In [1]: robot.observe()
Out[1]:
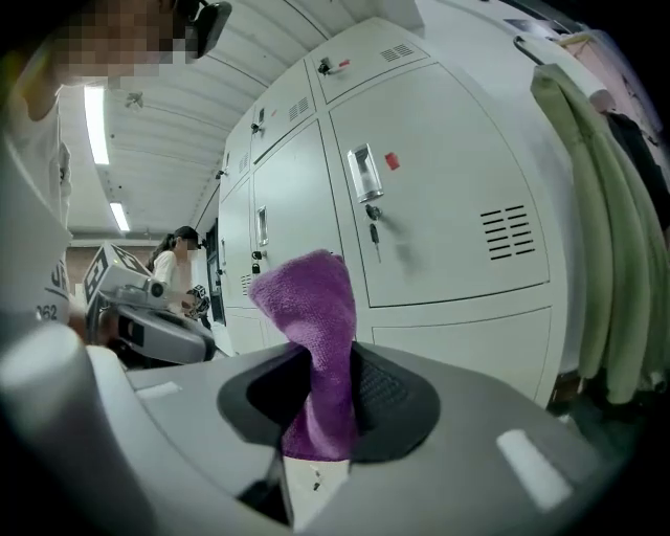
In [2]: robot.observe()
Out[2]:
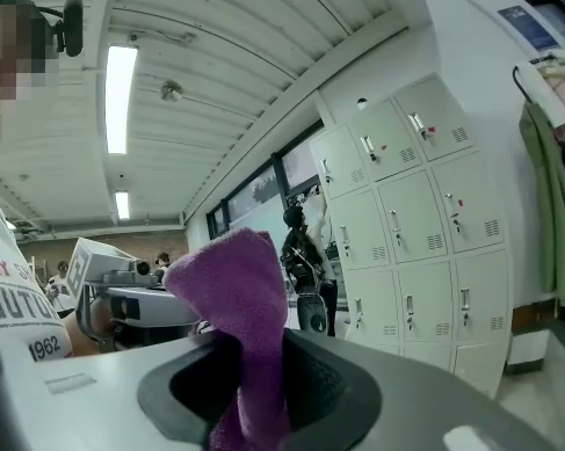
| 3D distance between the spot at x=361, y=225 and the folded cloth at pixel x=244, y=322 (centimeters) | 103.2 |
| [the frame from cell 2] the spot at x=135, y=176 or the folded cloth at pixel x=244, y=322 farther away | spot at x=135, y=176 |
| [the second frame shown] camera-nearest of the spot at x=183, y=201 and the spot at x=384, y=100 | spot at x=384, y=100 |
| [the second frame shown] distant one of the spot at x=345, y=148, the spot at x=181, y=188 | spot at x=181, y=188 |
